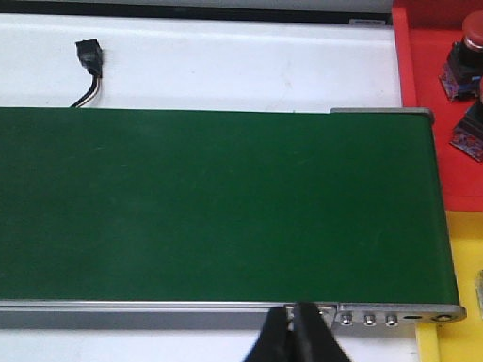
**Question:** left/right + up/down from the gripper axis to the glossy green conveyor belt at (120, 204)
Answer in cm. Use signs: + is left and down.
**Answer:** (11.9, 3.3)

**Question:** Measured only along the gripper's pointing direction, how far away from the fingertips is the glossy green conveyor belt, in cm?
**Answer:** 19.7

